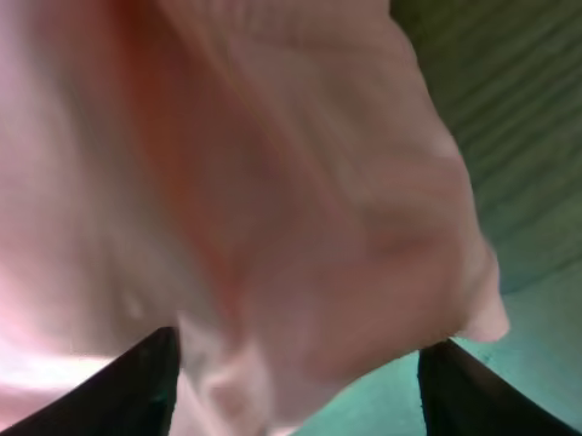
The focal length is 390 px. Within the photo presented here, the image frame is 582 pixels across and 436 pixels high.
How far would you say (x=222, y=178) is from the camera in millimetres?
101

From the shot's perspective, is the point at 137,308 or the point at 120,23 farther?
the point at 137,308

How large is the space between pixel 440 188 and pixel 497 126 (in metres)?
0.02

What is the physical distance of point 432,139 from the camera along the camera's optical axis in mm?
94

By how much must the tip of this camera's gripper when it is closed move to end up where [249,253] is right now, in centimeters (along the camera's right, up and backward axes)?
(-1.3, 2.5, -1.2)

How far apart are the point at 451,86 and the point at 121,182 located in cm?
8.6

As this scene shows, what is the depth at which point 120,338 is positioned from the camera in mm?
118

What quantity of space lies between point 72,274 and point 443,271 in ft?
0.34

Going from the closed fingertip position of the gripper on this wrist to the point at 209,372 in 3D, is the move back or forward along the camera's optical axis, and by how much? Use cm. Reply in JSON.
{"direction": "forward", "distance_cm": 2.5}

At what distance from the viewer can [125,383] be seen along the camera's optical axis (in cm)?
6.9

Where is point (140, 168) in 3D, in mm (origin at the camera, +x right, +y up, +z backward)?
(-39, 13, -102)

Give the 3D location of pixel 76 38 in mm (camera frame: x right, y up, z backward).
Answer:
(-50, 42, -93)

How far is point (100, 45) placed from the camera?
3.67 inches

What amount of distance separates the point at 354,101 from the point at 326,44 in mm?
14

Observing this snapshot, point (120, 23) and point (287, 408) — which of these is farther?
point (287, 408)

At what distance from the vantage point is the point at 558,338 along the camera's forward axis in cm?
11.1

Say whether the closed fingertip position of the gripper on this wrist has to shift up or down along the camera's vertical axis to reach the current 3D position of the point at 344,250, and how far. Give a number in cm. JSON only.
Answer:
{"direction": "up", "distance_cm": 2.6}

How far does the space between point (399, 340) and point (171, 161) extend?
0.08 meters

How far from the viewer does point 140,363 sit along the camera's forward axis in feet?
0.25

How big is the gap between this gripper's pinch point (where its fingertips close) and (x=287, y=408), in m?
0.04

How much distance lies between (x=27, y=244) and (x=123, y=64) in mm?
57

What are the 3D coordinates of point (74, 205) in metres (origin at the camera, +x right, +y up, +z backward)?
(-0.058, 0.003, -0.106)

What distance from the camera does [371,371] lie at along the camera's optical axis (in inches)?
4.64

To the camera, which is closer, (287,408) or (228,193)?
(228,193)

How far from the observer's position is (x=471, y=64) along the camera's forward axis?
9.0cm
